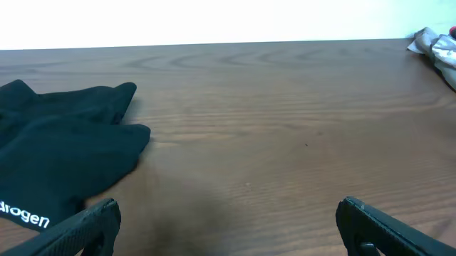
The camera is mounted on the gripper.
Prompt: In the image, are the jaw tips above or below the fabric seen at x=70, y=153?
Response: Below

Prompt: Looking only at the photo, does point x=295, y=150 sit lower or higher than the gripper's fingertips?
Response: Higher

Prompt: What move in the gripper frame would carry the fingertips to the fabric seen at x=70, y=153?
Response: 158 mm left, 50 mm down, 122 mm forward

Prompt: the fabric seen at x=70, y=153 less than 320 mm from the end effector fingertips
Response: Yes

